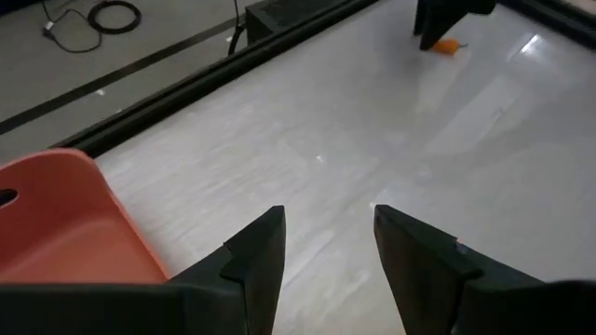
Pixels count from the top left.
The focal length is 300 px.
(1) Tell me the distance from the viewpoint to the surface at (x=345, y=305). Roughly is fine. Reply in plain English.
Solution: Roughly 10 in from the viewpoint.
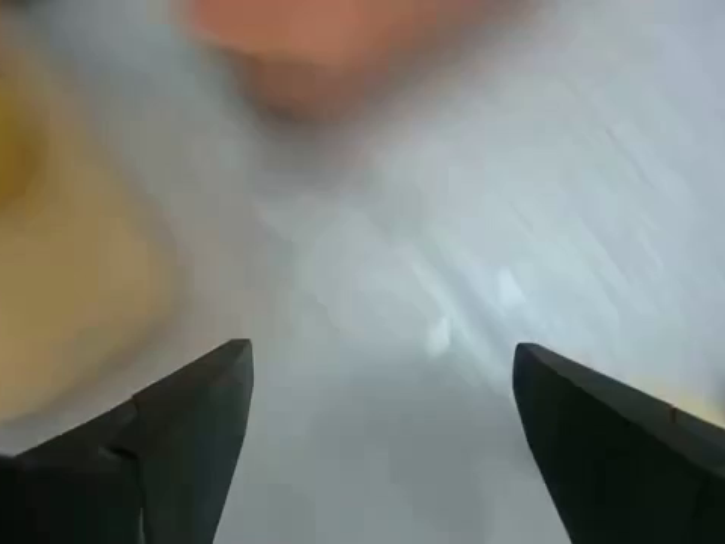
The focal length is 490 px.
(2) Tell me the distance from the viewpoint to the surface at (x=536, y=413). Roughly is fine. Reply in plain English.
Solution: Roughly 4 in from the viewpoint.
